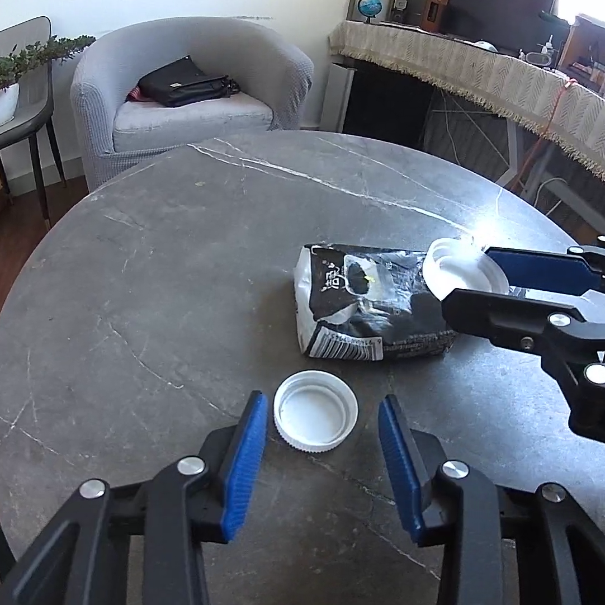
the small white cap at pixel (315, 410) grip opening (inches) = 1.3
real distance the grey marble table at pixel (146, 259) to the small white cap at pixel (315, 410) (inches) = 5.0
